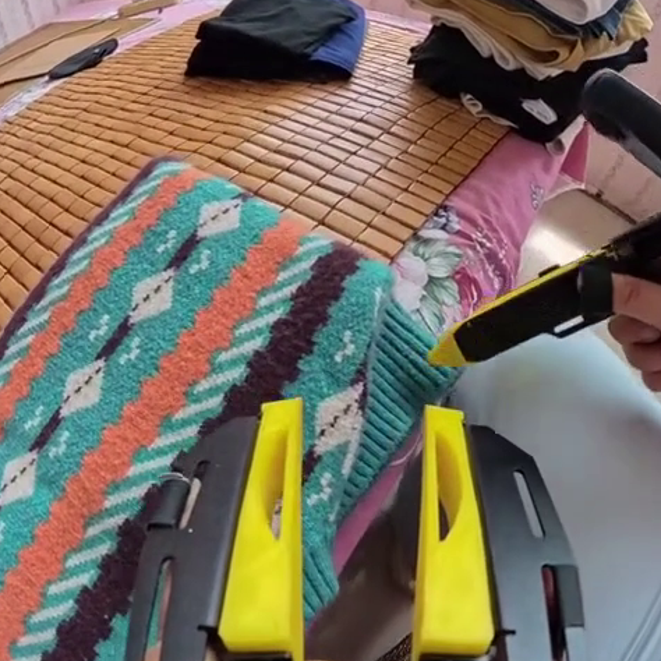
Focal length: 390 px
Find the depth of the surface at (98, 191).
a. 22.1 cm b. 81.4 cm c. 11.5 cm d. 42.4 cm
d
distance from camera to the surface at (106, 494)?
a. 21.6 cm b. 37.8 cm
a
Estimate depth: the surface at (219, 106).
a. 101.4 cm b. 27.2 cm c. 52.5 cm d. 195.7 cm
c
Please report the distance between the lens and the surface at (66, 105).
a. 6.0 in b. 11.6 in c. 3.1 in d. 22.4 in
d
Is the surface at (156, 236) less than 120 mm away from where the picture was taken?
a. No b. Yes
a
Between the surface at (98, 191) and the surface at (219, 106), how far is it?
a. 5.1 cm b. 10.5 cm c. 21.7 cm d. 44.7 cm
c
